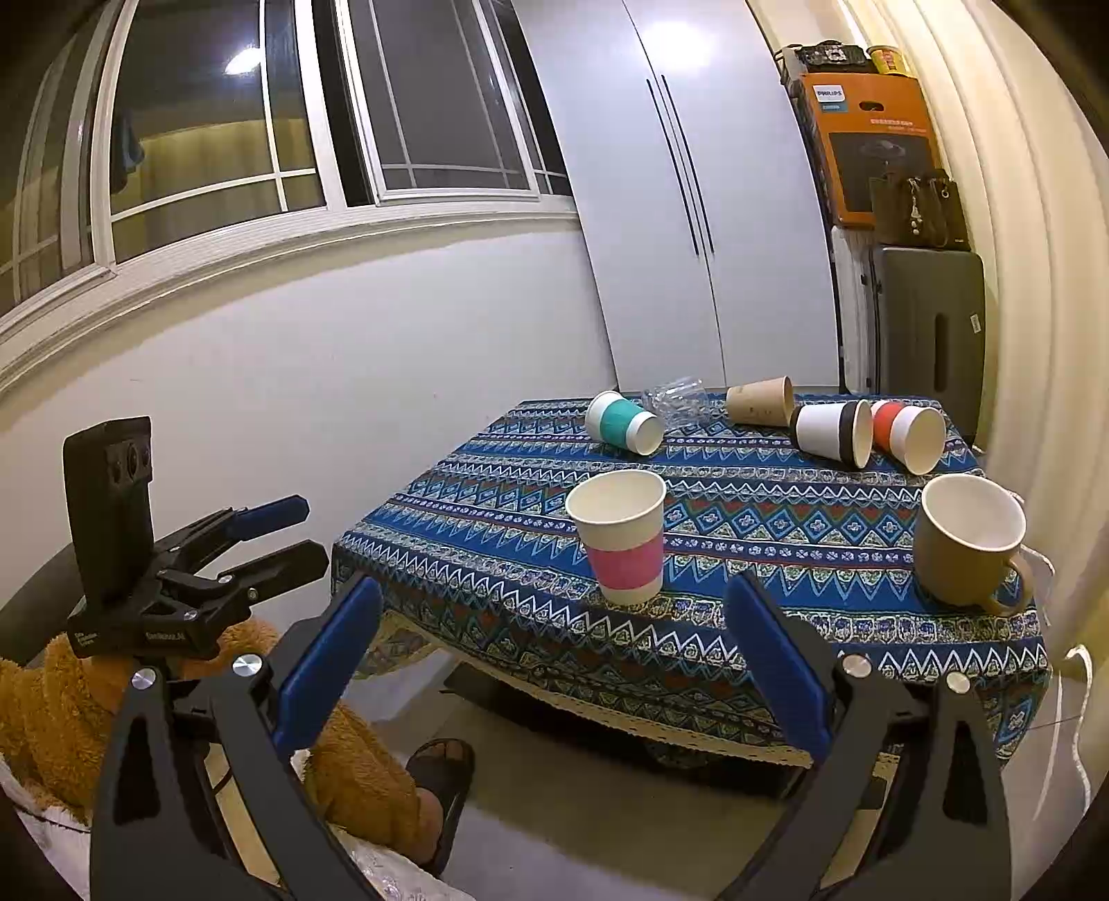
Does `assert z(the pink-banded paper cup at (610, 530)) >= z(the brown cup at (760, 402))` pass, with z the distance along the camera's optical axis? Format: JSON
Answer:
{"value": "no"}
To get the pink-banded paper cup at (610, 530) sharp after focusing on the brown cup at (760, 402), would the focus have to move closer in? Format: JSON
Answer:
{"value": "yes"}
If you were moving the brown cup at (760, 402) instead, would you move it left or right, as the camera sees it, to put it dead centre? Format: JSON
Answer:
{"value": "left"}
